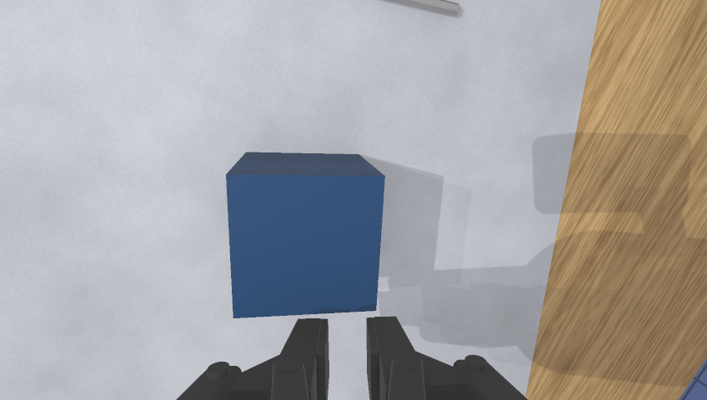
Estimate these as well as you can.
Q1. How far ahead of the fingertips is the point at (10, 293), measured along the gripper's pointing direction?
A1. 0.037 meters

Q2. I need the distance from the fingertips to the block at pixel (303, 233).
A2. 0.037 meters

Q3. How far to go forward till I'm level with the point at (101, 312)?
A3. 0.043 meters

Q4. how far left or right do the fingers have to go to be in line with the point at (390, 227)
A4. 0.020 meters to the right

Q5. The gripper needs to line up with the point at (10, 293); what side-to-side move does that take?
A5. 0.133 meters to the left

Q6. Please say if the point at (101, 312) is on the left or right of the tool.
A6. left

